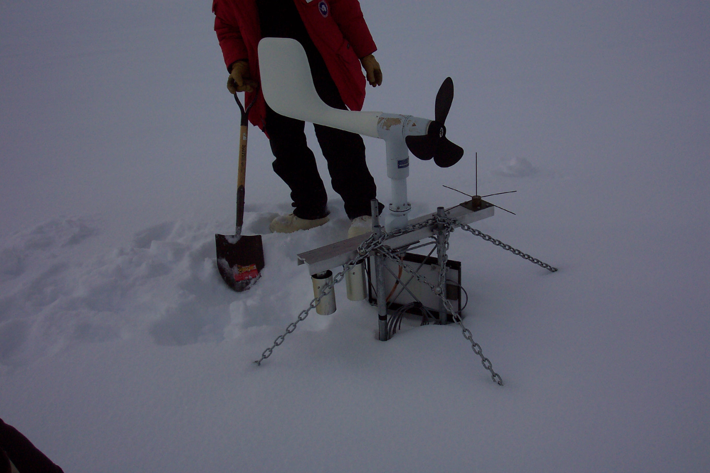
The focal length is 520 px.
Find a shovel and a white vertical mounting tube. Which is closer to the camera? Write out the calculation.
Shovel: pixel (238, 244), depth ≈ 222.7 cm
White vertical mounting tube: pixel (326, 298), depth ≈ 169.9 cm
Depths: 169.9 < 222.7
Closer to the camera: white vertical mounting tube
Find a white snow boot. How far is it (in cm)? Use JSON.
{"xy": [294, 223], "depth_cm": 251.6}
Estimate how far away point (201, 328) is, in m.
1.900
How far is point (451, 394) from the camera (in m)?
1.427
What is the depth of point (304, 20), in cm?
205.5
